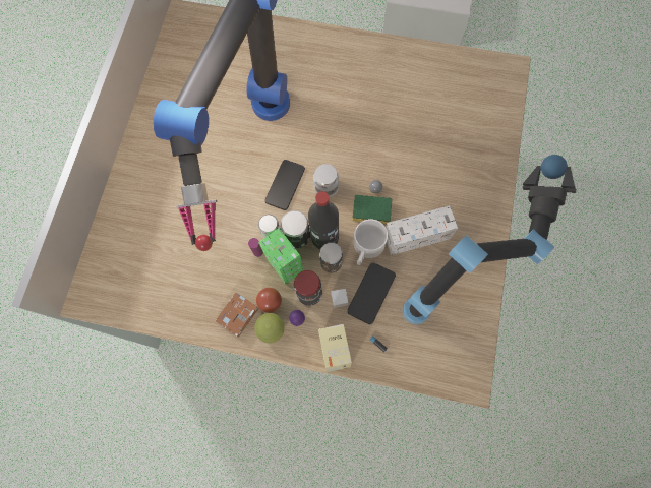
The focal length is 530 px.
<question>Say which is nearer to the lens: the phone at <285, 184> or the jar at <308, 288>.</question>
<answer>The jar is nearer the lens.</answer>
<question>What's the camera's distance to the surface at <541, 202>?</question>
<answer>About 3.9ft from the camera.</answer>
<question>Depth estimate for the sponge at <371, 208>, please.</question>
<answer>About 4.8ft.</answer>
<question>Please compute the straight-line distance between the box at <335, 348> and the phone at <285, 184>.</question>
<answer>I'd say 1.7ft.</answer>
<question>How much distance lies between the sponge at <371, 208> and the jar at <308, 288>, point to point?</question>
<answer>Close to 1.0ft.</answer>
<question>What is the depth value of the surface at <462, 286>?</question>
<answer>4.7ft, roughly.</answer>
<question>Let me know whether the box at <335, 348> is farther from the camera than 2ft.</question>
<answer>yes</answer>
<question>The surface at <280, 373> from the surface at <541, 202>, distance?</question>
<answer>Estimated: 4.5ft.</answer>
